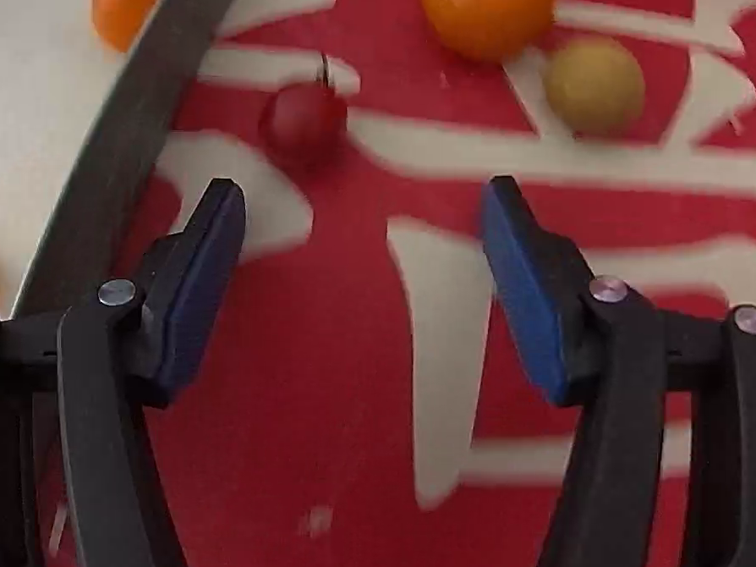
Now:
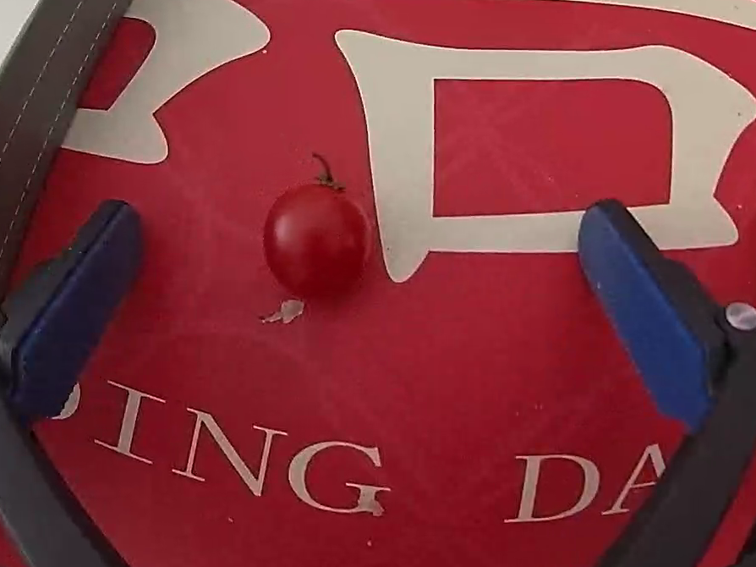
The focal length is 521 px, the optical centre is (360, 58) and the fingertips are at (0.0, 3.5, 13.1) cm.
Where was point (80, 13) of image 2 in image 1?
[114, 168]
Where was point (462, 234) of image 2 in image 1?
[498, 463]
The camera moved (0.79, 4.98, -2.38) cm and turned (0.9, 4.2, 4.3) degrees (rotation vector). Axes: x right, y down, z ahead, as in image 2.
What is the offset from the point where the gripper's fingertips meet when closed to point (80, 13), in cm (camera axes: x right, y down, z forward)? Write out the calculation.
Same point in image 1: (114, 168)
Lens distortion: too large to triangulate
Estimated depth ≈ 12.5 cm
Right of the camera ≈ -7.5 cm
Down from the camera ≈ -1.2 cm
From the fingertips = (right, down, depth) − fingertips = (-7.5, -1.2, 12.5) − (0.0, 3.5, 13.1) = (-7.5, -4.7, -0.6) cm
Between the fingers? no
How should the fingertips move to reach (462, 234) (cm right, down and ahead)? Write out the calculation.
Same point in image 1: (498, 463)
Lens distortion: too large to triangulate
Estimated depth ≈ 11.3 cm
Right of the camera ≈ 2.3 cm
Down from the camera ≈ 4.0 cm
From the fingertips = (right, down, depth) − fingertips = (2.3, 4.0, 11.3) − (0.0, 3.5, 13.1) = (2.3, 0.5, -1.8) cm
Between the fingers? maybe
